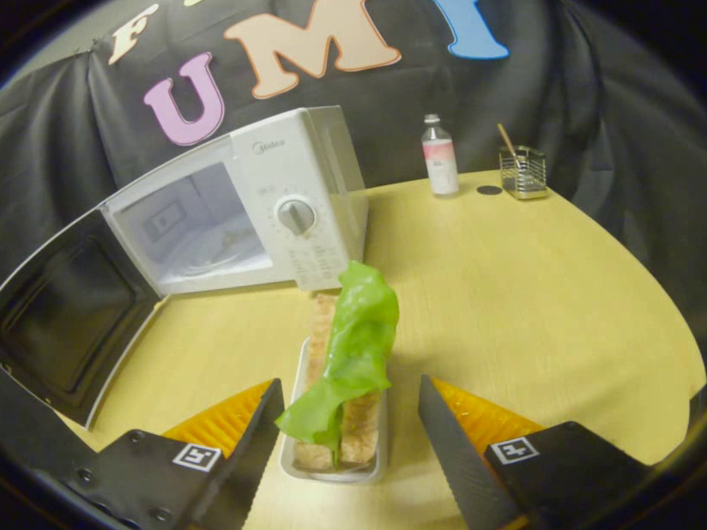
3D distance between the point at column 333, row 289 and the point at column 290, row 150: 8.3 in
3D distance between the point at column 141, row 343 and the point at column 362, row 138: 26.3 in
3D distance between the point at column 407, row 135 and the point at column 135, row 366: 29.9 in
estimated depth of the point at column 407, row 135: 22.2 in
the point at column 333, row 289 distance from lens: 14.5 in
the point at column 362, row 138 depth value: 22.8 in
